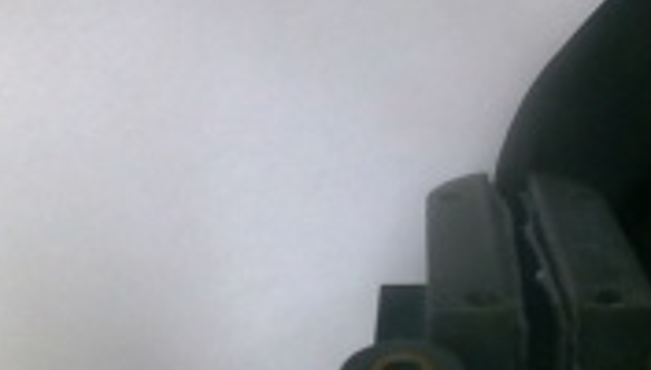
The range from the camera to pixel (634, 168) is 100mm.
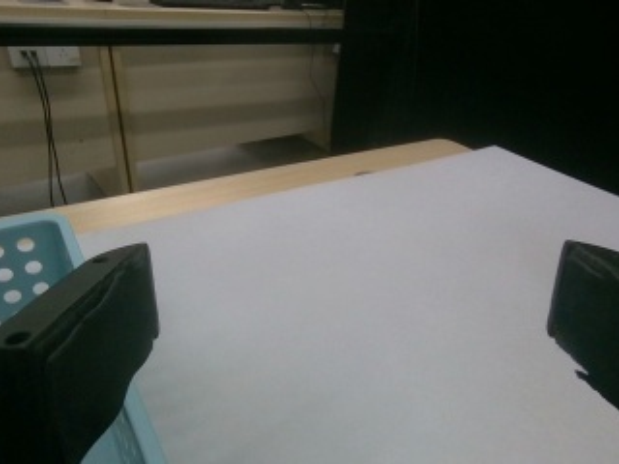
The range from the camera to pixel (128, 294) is 80mm.
